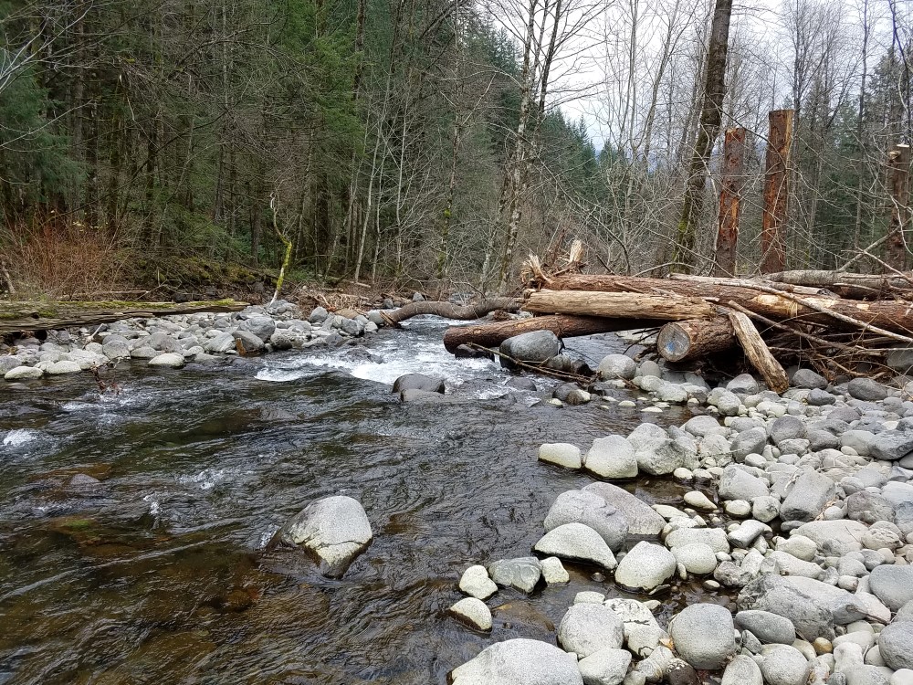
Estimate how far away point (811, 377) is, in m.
6.414
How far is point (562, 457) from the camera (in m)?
4.707
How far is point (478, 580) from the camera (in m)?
3.020
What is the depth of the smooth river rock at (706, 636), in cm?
244.5
